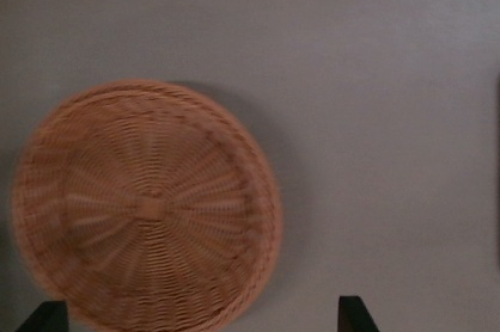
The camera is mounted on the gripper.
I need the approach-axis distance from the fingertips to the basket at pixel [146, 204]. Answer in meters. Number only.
0.363
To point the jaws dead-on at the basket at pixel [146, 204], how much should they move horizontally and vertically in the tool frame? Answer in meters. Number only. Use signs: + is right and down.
(-0.129, 0.078)
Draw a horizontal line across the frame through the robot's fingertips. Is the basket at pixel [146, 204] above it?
yes
